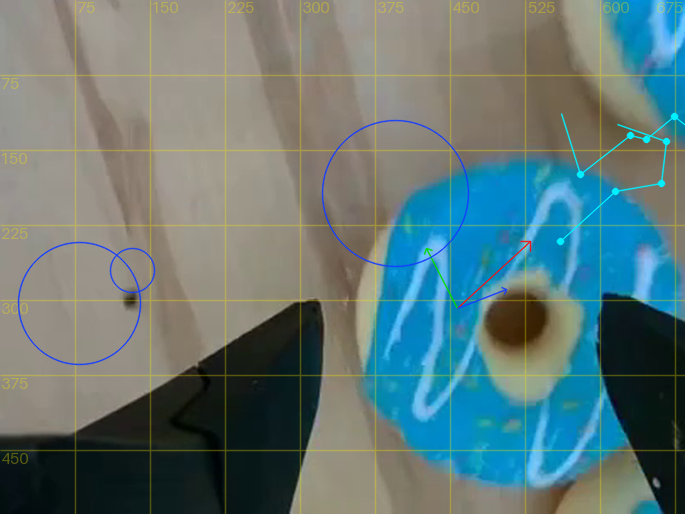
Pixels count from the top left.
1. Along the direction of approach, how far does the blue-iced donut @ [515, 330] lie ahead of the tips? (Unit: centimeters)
~2.3 cm
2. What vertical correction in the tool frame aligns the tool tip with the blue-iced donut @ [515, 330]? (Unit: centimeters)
Down by 1.9 cm
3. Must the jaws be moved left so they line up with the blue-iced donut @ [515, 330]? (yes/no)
No
